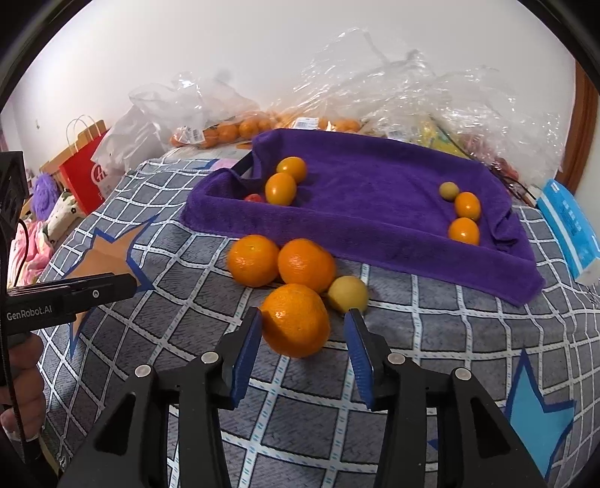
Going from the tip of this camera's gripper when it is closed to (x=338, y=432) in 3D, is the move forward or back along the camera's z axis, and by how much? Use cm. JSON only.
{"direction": "back", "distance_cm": 3.1}

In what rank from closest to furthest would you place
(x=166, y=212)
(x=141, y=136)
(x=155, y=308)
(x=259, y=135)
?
(x=155, y=308)
(x=166, y=212)
(x=259, y=135)
(x=141, y=136)

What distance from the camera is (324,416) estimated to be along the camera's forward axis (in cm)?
10.7

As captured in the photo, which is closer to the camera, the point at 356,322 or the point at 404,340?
the point at 356,322

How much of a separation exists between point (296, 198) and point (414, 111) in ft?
0.879

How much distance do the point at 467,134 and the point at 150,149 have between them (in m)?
0.678

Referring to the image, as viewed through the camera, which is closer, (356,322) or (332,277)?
(356,322)

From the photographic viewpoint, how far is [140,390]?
51 mm

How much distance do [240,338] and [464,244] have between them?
166 mm

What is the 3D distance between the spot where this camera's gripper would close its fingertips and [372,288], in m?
0.065

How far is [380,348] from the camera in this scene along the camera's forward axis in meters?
0.083

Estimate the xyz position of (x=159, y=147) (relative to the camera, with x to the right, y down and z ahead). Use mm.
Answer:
(-375, -280, 467)

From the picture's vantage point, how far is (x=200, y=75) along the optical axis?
265 millimetres

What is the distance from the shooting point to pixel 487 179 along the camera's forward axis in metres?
0.228

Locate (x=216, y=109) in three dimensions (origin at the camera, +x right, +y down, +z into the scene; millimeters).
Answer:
(-143, -239, 304)

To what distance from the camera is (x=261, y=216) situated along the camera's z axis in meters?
0.185

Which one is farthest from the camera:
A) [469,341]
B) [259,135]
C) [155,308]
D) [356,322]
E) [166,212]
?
[259,135]

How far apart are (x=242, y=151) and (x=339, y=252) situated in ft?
0.914

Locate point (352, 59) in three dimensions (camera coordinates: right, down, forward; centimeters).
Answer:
(8.2, -33.3, 28.2)

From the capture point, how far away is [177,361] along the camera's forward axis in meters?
0.126

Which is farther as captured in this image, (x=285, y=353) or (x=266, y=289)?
(x=266, y=289)

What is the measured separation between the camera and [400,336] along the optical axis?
0.140 m

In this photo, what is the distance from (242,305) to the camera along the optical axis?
0.536 feet

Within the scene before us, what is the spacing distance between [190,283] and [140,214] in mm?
174

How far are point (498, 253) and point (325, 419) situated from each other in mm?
176

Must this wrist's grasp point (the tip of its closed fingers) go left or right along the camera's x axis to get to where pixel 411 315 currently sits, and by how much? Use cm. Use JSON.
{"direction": "right", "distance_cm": 7.6}

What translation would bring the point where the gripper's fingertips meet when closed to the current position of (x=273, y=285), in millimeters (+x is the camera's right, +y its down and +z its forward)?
(-24, -14, 44)
